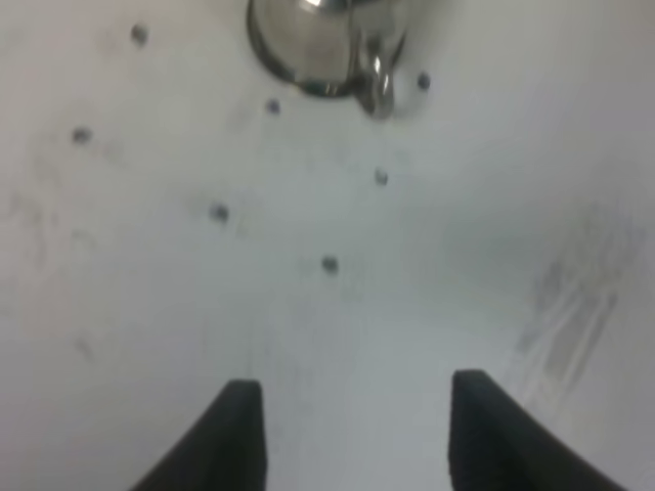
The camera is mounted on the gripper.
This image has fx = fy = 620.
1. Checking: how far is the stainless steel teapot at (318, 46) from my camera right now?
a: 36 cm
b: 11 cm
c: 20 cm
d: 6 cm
a
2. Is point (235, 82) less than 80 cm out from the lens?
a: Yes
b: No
a
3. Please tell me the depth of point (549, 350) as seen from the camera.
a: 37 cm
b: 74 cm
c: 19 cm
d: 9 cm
a
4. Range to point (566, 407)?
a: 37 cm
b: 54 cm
a
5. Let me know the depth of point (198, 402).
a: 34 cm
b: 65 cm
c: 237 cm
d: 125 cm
a
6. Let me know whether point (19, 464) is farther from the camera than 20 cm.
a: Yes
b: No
a
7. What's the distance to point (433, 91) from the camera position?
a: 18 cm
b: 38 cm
b
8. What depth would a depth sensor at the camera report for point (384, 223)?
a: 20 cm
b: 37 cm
b
